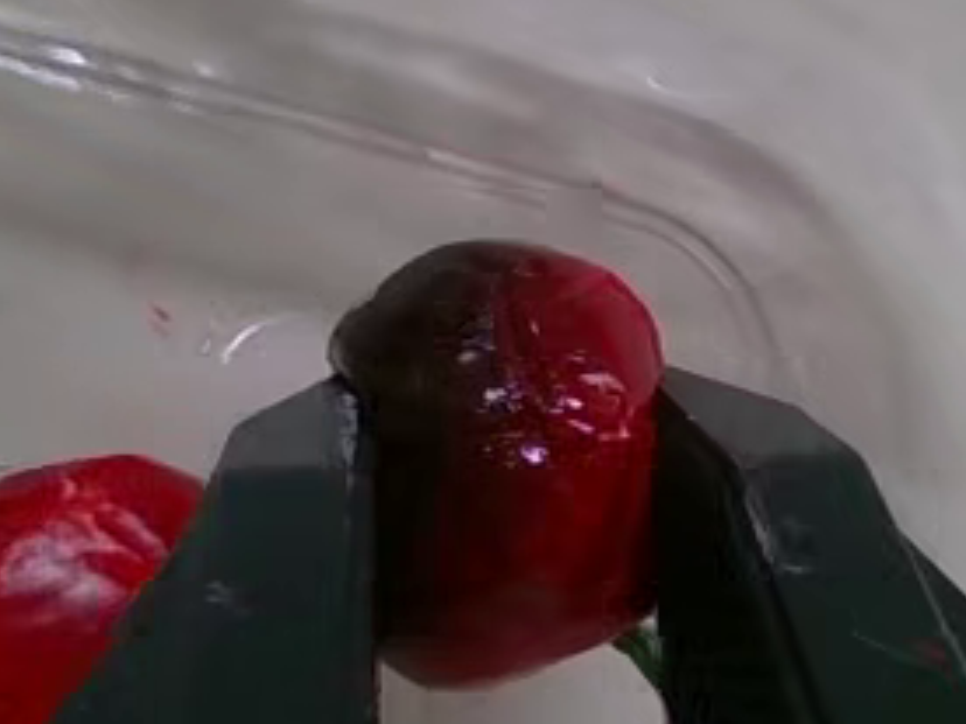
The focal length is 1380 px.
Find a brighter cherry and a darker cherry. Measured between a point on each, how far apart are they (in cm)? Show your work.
Brighter cherry: pixel (5, 634), depth ~ 10.5 cm
Darker cherry: pixel (498, 480), depth ~ 8.6 cm
Offset in the image plane ~ 3.9 cm
Depth offset = 10.5 - 8.6 = 1.9 cm
Total distance = sqrt(offset in the image plane**2 + depth offset**2) = sqrt(3.9**2 + 1.9**2) = 4.3 cm
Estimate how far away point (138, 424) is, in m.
0.12
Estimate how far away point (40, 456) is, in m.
0.12
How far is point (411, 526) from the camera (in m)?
0.09
